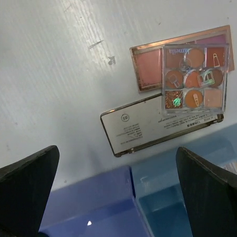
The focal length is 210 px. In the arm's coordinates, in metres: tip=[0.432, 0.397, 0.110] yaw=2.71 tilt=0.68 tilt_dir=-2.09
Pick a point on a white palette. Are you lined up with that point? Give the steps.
White palette: at (141, 128)
Going straight down, the gripper lands at: (115, 128)
Error right in the image: about 0.029 m
Error up in the image: about 0.000 m
Image right, in the arm's axes = (cos(yaw), sin(yaw)) = (cos(2.71), sin(2.71)) = (-0.908, 0.418)
Image up, in the arm's axes = (-sin(yaw), cos(yaw)) = (-0.418, -0.908)
Move = error right * image right + error up * image up = 0.029 * (-0.908, 0.418) + 0.000 * (-0.418, -0.908) = (-0.026, 0.012) m
Target = tip + move = (0.432, 0.397) + (-0.026, 0.012) = (0.406, 0.409) m
Length of the move = sqrt((-0.026)^2 + 0.012^2) = 0.029 m
Lined up (within 0.02 m)? 0.029 >= 0.02, so no
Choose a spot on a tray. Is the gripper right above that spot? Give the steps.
Tray: at (99, 221)
Going straight down, the gripper lands at: (115, 128)
Error right in the image: about -0.017 m
Error up in the image: about -0.086 m
Image right, in the arm's axes = (cos(yaw), sin(yaw)) = (cos(2.71), sin(2.71)) = (-0.908, 0.418)
Image up, in the arm's axes = (-sin(yaw), cos(yaw)) = (-0.418, -0.908)
Move = error right * image right + error up * image up = -0.017 * (-0.908, 0.418) + (-0.086) * (-0.418, -0.908) = (0.051, 0.071) m
Target = tip + move = (0.432, 0.397) + (0.051, 0.071) = (0.483, 0.468) m
Length of the move = sqrt(0.051^2 + 0.071^2) = 0.087 m
Lined up (within 0.02 m)? 0.087 >= 0.02, so no
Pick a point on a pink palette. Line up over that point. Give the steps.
Pink palette: at (149, 68)
Going straight down, the gripper lands at: (115, 128)
Error right in the image: about 0.037 m
Error up in the image: about 0.063 m
Image right, in the arm's axes = (cos(yaw), sin(yaw)) = (cos(2.71), sin(2.71)) = (-0.908, 0.418)
Image up, in the arm's axes = (-sin(yaw), cos(yaw)) = (-0.418, -0.908)
Move = error right * image right + error up * image up = 0.037 * (-0.908, 0.418) + 0.063 * (-0.418, -0.908) = (-0.060, -0.042) m
Target = tip + move = (0.432, 0.397) + (-0.060, -0.042) = (0.372, 0.355) m
Length of the move = sqrt((-0.060)^2 + (-0.042)^2) = 0.073 m
Lined up before moving (within 0.02 m)? 0.073 >= 0.02, so no
